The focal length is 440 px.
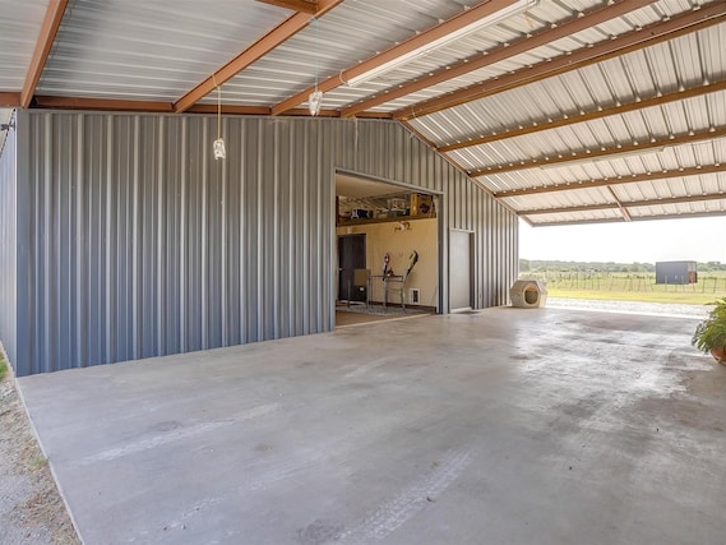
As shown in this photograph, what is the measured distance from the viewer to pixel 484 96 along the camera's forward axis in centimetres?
748

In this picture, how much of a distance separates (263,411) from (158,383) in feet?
4.78

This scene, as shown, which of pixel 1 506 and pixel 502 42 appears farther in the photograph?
pixel 502 42

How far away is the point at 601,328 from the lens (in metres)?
8.12

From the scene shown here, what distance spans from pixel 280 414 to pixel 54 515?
5.05 ft

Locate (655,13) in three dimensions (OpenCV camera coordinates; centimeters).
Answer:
(323, -286, 486)

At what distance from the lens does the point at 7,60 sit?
3894mm

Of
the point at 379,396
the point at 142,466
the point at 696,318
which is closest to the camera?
the point at 142,466

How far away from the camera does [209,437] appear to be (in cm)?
295

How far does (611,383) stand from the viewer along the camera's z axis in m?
4.33

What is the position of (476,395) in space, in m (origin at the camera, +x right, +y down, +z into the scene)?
(1.00, 1.08, 3.88)

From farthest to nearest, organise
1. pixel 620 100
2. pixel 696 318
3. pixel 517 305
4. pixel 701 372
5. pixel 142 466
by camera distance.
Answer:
pixel 517 305, pixel 696 318, pixel 620 100, pixel 701 372, pixel 142 466

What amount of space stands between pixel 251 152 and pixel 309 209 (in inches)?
49.3

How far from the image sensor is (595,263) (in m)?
33.4

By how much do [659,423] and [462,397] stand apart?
144 centimetres

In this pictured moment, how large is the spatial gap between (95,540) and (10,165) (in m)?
5.20

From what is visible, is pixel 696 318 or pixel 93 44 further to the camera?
pixel 696 318

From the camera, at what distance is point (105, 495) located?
2.21 metres

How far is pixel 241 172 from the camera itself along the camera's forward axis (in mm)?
6302

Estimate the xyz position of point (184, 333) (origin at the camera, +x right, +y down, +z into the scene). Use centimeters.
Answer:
(-230, 79, 572)

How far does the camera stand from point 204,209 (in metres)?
5.89

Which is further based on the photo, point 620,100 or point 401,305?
point 401,305

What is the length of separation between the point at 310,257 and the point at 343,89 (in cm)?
258
